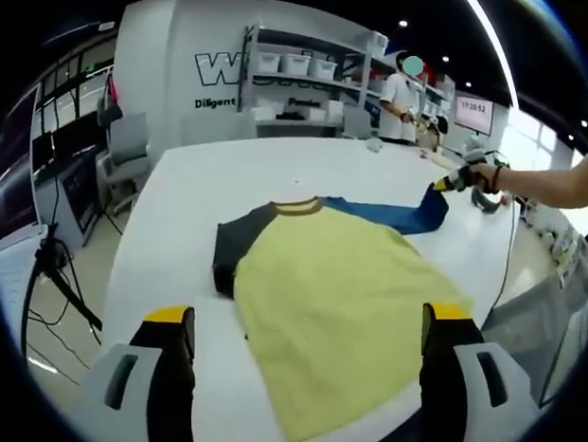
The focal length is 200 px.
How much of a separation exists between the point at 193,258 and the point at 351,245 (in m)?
0.290

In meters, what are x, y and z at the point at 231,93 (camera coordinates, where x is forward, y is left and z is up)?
(2.128, 0.824, 1.633)

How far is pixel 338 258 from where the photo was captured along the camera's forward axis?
1.112ft

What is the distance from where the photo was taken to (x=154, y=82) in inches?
57.05

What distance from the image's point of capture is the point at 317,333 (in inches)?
8.93

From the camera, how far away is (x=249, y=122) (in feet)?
3.507

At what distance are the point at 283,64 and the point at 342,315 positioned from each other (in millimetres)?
2403

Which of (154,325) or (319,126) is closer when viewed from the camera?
(154,325)

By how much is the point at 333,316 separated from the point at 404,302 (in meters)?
0.123

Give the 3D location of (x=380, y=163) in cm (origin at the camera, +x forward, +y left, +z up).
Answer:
(86.9, -40.9, 27.3)

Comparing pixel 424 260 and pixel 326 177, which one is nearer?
pixel 424 260

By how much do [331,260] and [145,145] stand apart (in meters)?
2.197

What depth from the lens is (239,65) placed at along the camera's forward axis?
6.374ft

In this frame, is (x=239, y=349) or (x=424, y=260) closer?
(x=239, y=349)

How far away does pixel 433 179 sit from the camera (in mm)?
815

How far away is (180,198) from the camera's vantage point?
0.465 metres

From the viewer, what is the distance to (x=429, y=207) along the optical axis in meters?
0.454

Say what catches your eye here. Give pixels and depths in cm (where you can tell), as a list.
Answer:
- yellow T-shirt (335, 285): 29.2 cm
- white table (184, 209): 42.9 cm
- dark grey sleeve (237, 242): 35.0 cm
- person (401, 104): 133.8 cm
- chair (127, 147)
